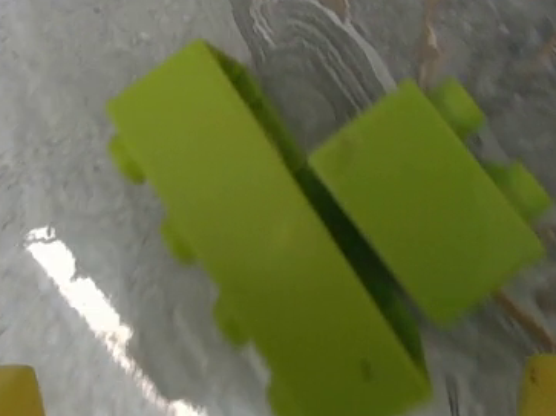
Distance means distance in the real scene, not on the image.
Input: Now find how far point x=149, y=317 is from point x=160, y=247.
Output: 0.6 in
Input: Now find how far point x=457, y=299 is from point x=169, y=340.
Output: 2.5 in
Input: Now find how far point x=81, y=217 is from point x=124, y=259.
Output: 0.5 in
Input: Camera distance of point x=288, y=25?
Output: 4.6 in
Input: What depth would a depth sensor at the camera report for point x=457, y=299?
Output: 3.4 in
Input: Range to point x=149, y=317?
Output: 5.0 in
